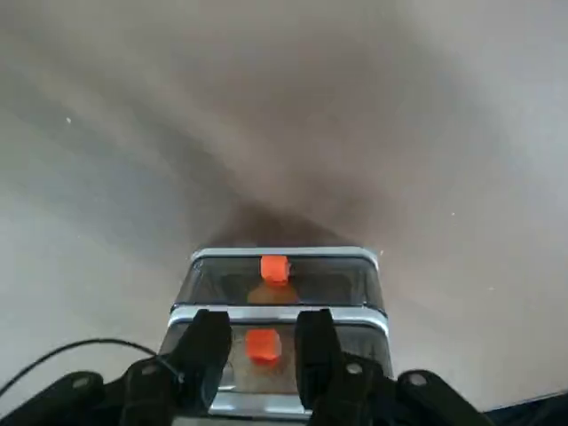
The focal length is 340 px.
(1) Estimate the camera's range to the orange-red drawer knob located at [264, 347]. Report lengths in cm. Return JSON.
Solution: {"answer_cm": 16.9}
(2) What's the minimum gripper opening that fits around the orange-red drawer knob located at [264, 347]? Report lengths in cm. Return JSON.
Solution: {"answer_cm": 1.8}
